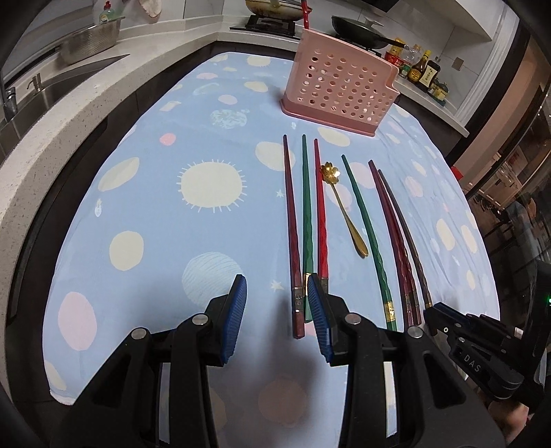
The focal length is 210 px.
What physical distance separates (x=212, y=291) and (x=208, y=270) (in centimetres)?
1.7

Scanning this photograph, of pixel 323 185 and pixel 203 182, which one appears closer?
pixel 203 182

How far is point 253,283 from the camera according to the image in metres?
0.16

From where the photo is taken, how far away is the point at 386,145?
1.120ft

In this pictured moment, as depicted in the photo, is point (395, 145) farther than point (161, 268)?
Yes

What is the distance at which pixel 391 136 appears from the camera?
1.235 feet

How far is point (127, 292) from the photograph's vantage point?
0.13 metres

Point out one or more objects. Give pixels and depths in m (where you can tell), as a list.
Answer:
- blue patterned cloth [144, 192]: 0.174 m
- gold flower spoon [340, 203]: 0.227 m
- stone counter [69, 114]
- red chopstick [322, 224]: 0.202 m
- pink perforated utensil holder [340, 90]: 0.268 m
- steel colander [90, 37]

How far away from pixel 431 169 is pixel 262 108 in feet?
1.20

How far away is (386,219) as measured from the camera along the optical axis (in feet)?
0.77

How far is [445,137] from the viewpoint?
0.80 metres

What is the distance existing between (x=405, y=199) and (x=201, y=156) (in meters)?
0.28

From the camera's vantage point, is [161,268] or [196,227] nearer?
[161,268]

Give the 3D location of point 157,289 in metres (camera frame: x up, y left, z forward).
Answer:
(-0.049, 0.090, 0.137)

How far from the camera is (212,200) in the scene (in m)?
0.19

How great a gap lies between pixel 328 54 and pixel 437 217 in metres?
0.30

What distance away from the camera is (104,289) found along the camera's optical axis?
0.12 meters

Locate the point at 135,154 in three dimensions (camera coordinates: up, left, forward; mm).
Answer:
(78, 159, 194)
